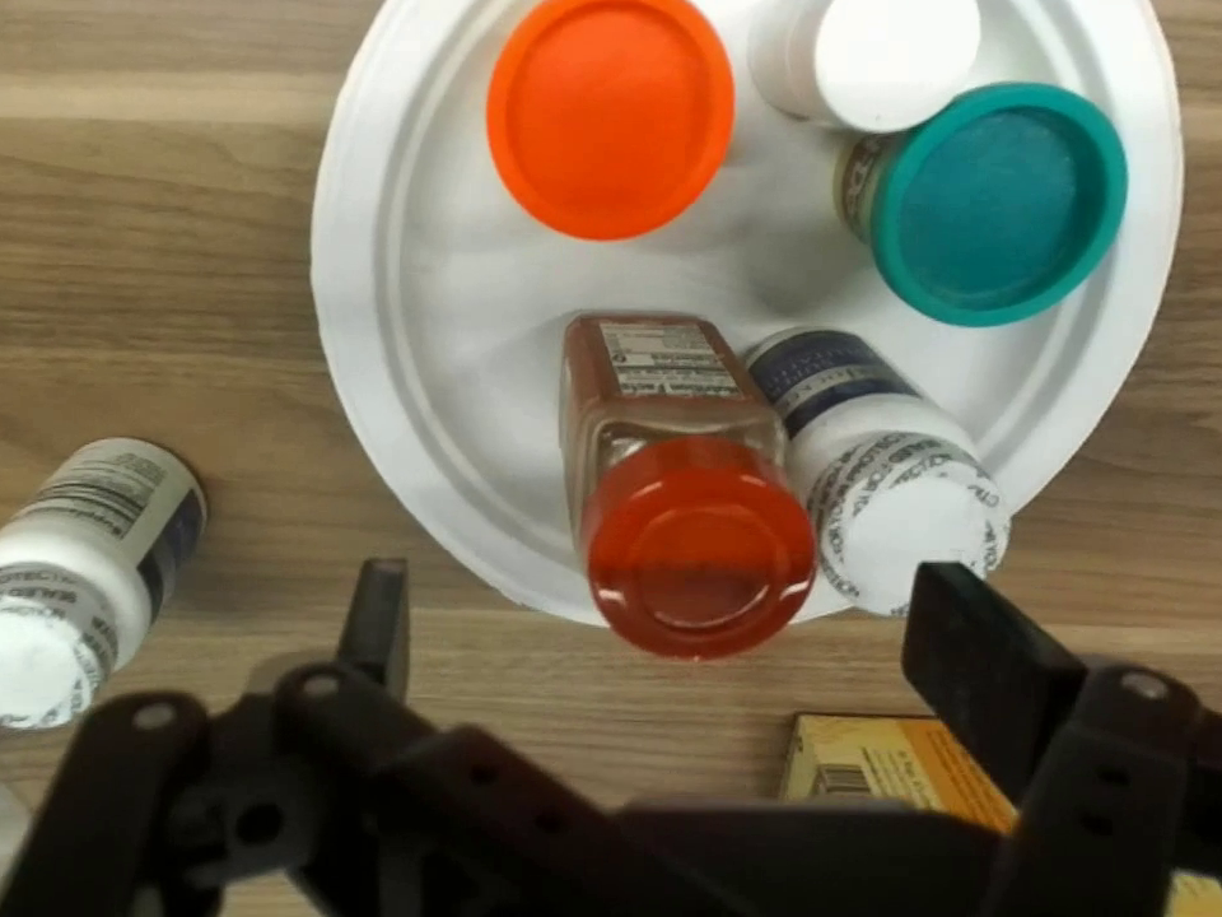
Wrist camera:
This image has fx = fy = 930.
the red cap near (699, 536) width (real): 4.2 cm
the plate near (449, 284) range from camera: 25.9 cm
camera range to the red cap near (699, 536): 17.1 cm
